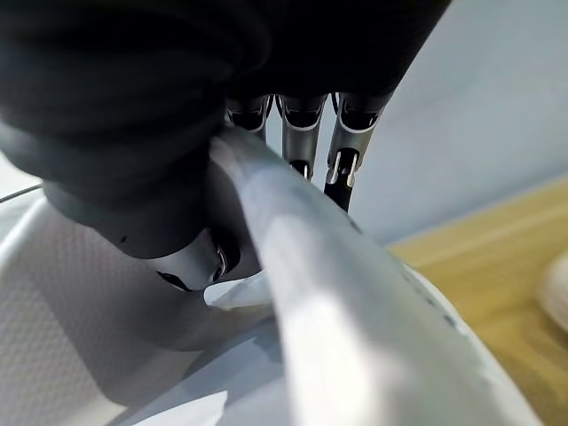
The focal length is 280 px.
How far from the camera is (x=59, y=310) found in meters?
0.08

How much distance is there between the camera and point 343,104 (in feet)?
0.39

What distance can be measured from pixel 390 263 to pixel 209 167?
49 millimetres

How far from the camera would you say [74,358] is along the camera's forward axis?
80 mm

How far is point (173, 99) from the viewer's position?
5.2cm

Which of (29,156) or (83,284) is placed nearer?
(29,156)

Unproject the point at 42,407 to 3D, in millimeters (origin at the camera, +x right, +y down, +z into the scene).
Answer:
(-61, 48, 74)

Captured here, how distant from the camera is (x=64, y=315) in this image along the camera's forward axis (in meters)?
0.08

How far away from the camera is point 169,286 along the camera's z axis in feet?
0.32

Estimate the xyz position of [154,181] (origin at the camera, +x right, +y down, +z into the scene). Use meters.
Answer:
(-0.026, -0.010, 0.063)

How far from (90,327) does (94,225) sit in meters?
0.04

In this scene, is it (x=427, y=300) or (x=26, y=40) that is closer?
(x=26, y=40)

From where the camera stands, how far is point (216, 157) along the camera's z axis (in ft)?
0.23

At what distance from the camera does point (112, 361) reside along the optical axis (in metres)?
0.09

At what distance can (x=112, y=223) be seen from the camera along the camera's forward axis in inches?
2.72

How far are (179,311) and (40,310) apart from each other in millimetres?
41

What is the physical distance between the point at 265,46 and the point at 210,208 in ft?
0.14

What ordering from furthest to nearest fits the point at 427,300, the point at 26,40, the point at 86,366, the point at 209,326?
the point at 209,326
the point at 86,366
the point at 427,300
the point at 26,40

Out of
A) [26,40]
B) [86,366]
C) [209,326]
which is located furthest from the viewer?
[209,326]

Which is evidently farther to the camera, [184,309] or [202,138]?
[184,309]

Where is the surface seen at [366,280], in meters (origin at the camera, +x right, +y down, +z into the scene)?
(0.018, 0.010, 0.053)

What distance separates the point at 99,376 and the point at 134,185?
0.204ft

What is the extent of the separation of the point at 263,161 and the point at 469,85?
16.68 inches
